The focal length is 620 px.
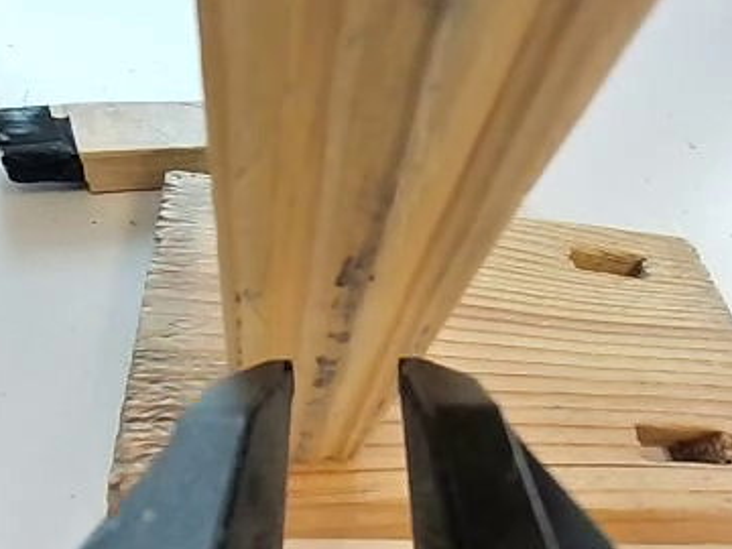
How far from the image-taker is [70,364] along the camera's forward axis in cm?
19.9

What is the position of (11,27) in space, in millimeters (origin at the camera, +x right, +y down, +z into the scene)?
(-170, -118, 313)

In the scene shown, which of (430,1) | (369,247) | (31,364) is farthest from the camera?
(31,364)

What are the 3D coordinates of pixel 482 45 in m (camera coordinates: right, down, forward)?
(0.011, -0.021, 0.061)

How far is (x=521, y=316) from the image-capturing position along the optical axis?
0.209m

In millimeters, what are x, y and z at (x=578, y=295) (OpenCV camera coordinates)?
(77, 8, 222)

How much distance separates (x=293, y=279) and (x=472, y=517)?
1.70 inches

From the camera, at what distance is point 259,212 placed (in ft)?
0.269

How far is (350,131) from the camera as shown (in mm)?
70

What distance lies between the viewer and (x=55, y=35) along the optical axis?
1.039 feet

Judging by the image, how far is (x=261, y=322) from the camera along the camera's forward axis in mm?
101

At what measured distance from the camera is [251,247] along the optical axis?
8.7 centimetres

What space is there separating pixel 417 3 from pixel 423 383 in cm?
5.2

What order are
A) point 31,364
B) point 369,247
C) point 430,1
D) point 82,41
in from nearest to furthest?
1. point 430,1
2. point 369,247
3. point 31,364
4. point 82,41

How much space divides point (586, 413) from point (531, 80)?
0.149 m

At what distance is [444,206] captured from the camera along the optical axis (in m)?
0.077

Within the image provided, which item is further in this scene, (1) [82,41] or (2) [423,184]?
(1) [82,41]

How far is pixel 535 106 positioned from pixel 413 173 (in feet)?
0.050

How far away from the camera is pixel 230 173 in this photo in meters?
0.078

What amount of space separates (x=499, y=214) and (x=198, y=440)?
0.047 m

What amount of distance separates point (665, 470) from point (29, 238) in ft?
0.759

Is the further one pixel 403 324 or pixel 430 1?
pixel 403 324

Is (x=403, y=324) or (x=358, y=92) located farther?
(x=403, y=324)
